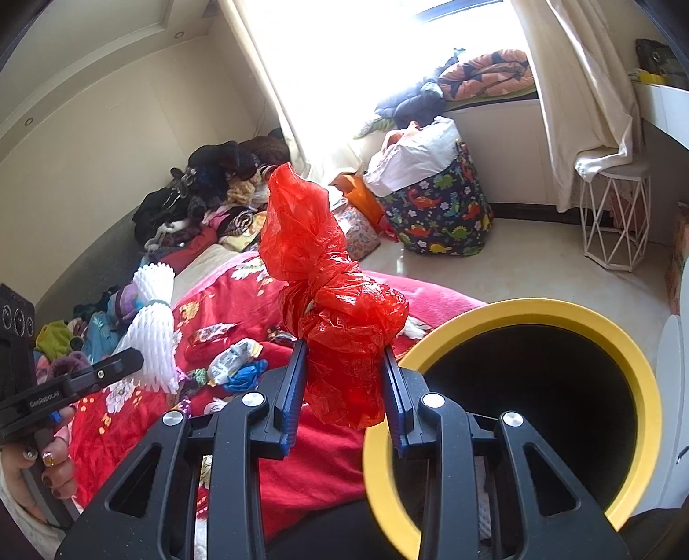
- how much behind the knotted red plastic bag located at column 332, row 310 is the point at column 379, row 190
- 1.056 m
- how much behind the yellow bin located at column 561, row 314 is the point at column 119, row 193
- 1.494 m
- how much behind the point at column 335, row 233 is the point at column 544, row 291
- 0.696 m
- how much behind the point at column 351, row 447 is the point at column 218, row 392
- 0.107 m
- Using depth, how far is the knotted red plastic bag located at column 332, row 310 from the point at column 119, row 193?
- 2.701 m
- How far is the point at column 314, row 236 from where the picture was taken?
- 0.142 m
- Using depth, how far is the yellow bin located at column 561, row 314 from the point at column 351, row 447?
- 0.254 m
